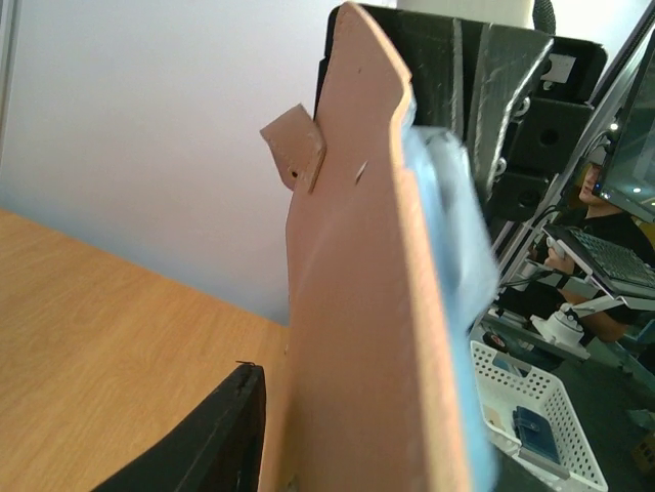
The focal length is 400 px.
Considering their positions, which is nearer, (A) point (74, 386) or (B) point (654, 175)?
(A) point (74, 386)

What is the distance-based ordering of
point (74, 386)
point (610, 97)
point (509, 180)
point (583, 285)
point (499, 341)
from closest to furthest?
point (509, 180) → point (74, 386) → point (610, 97) → point (583, 285) → point (499, 341)

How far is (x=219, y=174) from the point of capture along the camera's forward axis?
2.516 ft

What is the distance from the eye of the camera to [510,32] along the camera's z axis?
0.123m

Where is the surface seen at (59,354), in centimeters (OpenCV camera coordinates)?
(-35.9, 15.0, 53.8)

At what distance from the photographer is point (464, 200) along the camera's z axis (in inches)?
2.60

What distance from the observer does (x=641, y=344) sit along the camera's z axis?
134.89 inches

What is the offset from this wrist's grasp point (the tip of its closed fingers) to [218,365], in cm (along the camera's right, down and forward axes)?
(-17.1, 16.3, 55.0)

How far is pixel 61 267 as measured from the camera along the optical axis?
0.693m

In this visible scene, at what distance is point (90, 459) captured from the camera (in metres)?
0.438

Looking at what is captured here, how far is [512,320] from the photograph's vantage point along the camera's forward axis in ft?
4.397

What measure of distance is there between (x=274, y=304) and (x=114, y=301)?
312 mm

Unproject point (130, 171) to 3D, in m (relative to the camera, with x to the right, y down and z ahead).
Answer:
(-0.376, -0.138, 0.773)

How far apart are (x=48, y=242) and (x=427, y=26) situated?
0.825m

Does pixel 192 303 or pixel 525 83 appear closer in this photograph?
pixel 525 83

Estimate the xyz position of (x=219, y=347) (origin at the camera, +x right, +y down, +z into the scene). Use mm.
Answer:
(-178, 178, 679)

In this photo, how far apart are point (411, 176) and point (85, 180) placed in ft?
2.871

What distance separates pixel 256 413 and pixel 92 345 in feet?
1.937

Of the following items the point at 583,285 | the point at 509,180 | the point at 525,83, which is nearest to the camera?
the point at 525,83

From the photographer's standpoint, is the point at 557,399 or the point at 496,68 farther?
the point at 557,399

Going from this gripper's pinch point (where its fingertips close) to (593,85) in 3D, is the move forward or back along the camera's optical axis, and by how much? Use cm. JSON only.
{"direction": "forward", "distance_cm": 4.9}

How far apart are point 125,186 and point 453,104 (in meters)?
0.807

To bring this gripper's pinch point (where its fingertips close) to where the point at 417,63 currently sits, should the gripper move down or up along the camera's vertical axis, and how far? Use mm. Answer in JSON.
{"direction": "up", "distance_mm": 84}

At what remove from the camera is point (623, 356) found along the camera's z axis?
11.412ft

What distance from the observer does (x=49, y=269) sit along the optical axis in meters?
0.676

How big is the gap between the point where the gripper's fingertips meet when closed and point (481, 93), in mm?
85

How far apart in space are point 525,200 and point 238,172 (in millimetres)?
661
